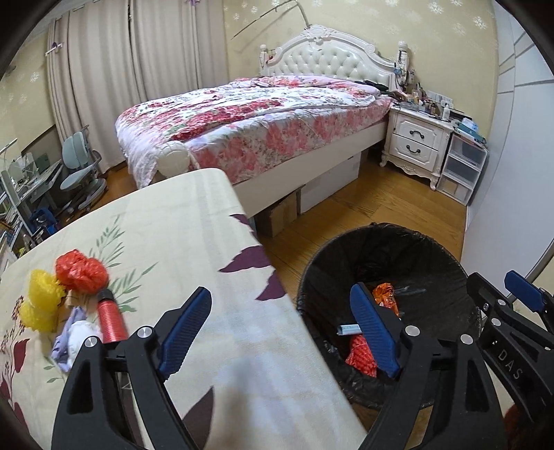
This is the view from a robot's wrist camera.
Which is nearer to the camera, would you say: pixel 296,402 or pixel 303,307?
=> pixel 296,402
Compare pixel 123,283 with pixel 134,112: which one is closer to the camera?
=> pixel 123,283
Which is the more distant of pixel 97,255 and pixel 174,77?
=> pixel 174,77
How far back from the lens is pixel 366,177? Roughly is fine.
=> 61 inches
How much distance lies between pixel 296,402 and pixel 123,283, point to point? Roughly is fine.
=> 8 inches
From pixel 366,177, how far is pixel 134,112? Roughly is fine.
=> 80 inches
